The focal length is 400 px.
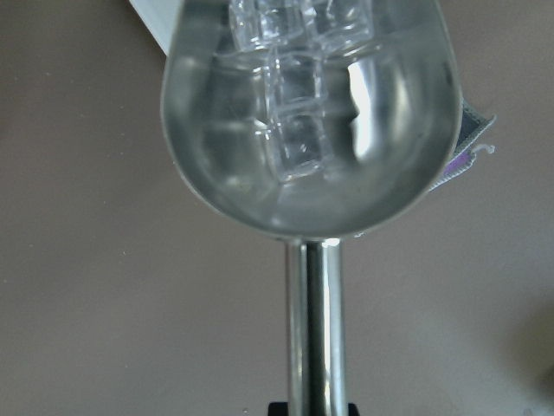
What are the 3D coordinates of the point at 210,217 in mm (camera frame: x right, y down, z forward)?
(-52, 8, 308)

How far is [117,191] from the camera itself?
11.85 inches

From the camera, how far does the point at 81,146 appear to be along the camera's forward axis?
0.29 metres

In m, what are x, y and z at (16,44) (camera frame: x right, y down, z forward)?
(-0.180, -0.111, 0.274)

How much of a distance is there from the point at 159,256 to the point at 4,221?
119mm

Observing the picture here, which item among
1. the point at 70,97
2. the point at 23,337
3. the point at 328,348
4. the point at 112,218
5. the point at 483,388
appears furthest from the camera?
the point at 483,388

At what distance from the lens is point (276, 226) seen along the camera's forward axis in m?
0.14

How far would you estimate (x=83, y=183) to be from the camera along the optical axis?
0.30 m

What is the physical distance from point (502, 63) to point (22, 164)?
0.36 meters

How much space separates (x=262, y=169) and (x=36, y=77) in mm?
224

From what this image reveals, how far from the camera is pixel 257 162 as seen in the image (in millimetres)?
148

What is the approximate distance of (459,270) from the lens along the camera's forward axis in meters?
0.33

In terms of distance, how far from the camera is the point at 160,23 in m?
0.27

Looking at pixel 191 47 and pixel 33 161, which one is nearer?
pixel 191 47

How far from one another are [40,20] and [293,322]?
0.923 ft

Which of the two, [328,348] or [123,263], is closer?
[328,348]

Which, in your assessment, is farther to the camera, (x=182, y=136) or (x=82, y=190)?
(x=82, y=190)

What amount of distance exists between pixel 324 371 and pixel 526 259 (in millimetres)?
297

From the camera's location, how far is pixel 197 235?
1.023ft

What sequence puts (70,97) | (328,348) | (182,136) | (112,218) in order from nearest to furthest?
(328,348) → (182,136) → (70,97) → (112,218)

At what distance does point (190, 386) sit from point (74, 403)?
0.10 metres

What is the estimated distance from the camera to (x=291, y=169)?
0.15 m

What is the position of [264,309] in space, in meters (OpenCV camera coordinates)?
(-0.011, 0.085, 0.329)
